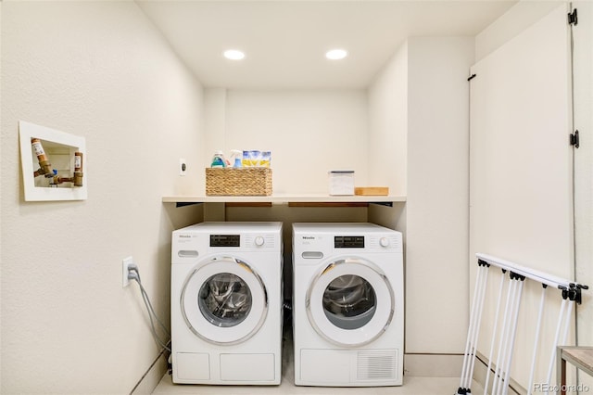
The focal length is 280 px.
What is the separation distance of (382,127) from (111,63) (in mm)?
1851

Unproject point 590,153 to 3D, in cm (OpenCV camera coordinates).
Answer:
(117, -18, 112)

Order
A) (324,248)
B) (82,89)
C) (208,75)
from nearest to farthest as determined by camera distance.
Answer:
(82,89) < (324,248) < (208,75)

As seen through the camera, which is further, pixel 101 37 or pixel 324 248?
pixel 324 248

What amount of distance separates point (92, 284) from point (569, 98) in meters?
2.14

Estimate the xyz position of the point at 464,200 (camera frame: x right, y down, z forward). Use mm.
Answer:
(1078, 21, 1807)

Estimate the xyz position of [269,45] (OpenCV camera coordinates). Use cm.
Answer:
(-18, -101, 189)

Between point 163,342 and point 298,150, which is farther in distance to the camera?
point 298,150

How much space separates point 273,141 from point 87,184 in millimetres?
1778

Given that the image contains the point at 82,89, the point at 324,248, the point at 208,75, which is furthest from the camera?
the point at 208,75

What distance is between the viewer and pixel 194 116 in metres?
2.39

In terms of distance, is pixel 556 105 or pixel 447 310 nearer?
pixel 556 105

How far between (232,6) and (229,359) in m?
1.98

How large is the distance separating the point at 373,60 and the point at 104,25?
1.71 metres

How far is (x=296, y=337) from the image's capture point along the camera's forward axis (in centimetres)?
168

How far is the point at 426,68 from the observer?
1.81 m

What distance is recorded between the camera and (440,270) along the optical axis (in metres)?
1.81

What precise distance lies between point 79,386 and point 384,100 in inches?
95.8

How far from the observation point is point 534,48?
4.36 feet

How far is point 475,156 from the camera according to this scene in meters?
1.74

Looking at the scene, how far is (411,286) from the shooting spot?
5.94ft

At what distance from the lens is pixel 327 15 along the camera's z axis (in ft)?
5.14

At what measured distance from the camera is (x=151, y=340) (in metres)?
1.67
